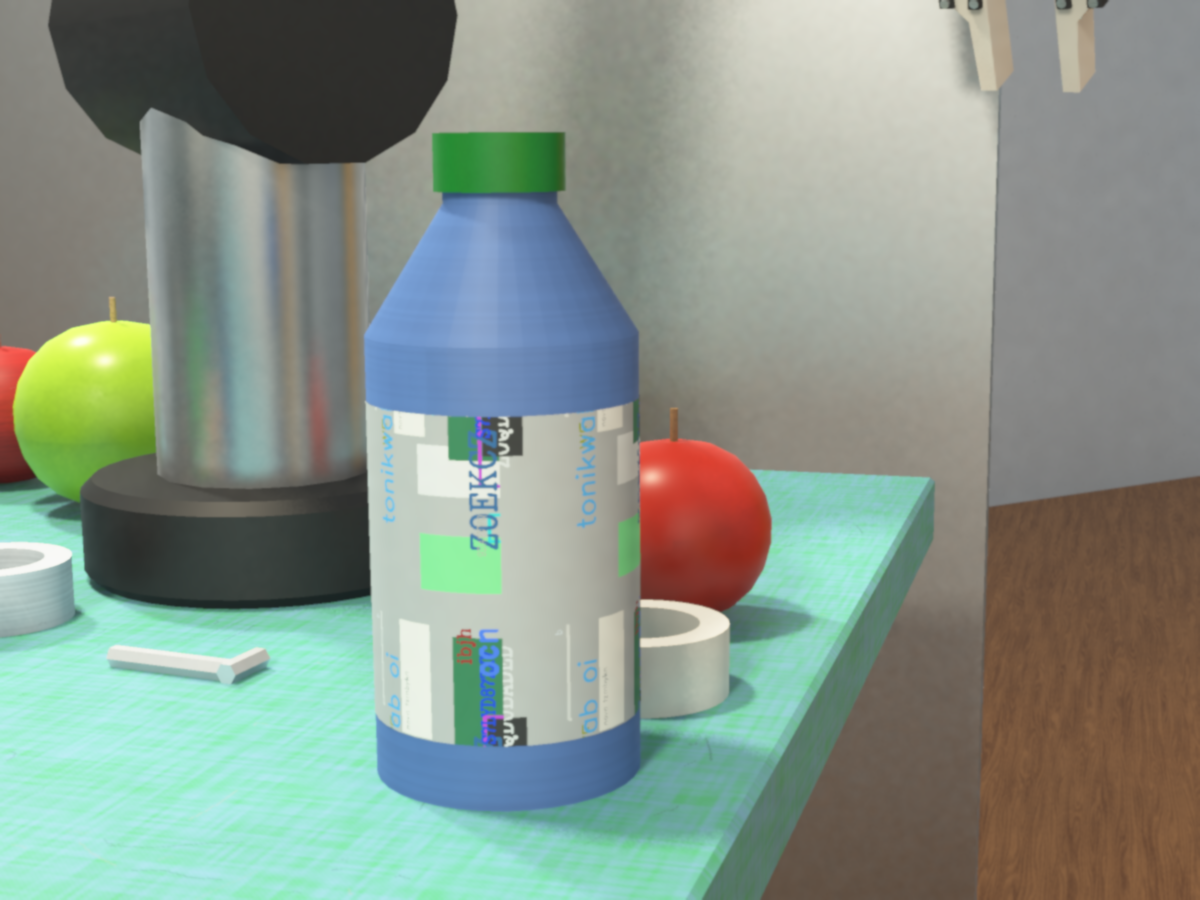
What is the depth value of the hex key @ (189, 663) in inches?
about 19.3 inches
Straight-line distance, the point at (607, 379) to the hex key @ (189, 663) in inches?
about 6.8 inches
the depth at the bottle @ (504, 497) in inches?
about 14.9 inches
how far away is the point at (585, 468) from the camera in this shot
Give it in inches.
about 15.1 inches
